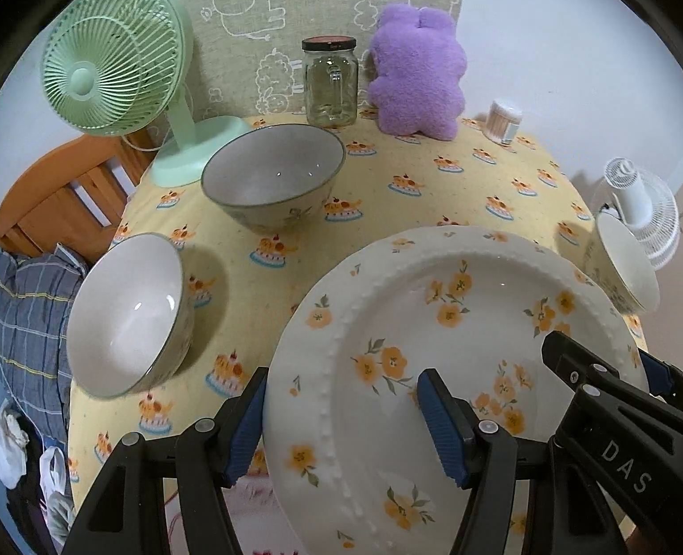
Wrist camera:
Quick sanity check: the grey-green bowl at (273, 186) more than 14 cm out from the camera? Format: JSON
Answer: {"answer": true}
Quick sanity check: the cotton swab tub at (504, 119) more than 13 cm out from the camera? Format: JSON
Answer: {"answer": true}
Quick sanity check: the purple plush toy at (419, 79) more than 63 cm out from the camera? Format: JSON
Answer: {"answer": false}
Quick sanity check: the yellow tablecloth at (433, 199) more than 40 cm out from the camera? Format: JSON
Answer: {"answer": false}
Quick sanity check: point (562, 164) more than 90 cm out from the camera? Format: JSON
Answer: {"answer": false}
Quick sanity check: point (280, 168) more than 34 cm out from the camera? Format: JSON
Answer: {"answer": false}
